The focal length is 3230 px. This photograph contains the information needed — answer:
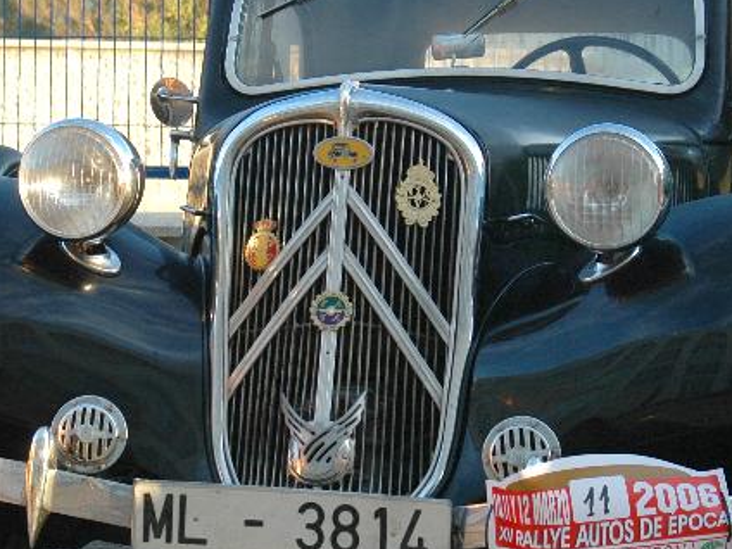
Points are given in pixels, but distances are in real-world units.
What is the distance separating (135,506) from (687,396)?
1128 mm

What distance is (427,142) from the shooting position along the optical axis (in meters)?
7.00

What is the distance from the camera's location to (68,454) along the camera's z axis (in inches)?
265

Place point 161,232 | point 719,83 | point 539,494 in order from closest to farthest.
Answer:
point 539,494, point 719,83, point 161,232

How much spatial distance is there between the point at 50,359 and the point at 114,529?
0.38m

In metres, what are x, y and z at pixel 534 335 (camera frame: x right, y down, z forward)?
(0.35, 0.13, 6.72)

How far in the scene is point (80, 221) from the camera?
6983 millimetres

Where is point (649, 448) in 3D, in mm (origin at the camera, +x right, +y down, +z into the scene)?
(585, 357, 6639)

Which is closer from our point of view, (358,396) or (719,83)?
(358,396)

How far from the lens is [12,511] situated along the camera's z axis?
735 centimetres

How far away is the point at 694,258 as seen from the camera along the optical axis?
6715 millimetres

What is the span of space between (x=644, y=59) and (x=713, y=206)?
170 cm

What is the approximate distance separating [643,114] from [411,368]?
171 centimetres

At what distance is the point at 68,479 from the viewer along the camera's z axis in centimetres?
653

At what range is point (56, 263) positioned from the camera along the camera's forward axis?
706 cm

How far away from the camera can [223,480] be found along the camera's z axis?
6697 millimetres

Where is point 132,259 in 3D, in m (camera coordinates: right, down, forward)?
(-0.52, -0.03, 7.18)

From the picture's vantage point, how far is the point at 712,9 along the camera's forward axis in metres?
8.74

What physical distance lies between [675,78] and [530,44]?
0.40m

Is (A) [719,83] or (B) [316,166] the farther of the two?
(A) [719,83]

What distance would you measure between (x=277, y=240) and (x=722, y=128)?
191 centimetres

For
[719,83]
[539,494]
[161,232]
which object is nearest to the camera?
[539,494]

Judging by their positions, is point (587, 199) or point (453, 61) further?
point (453, 61)
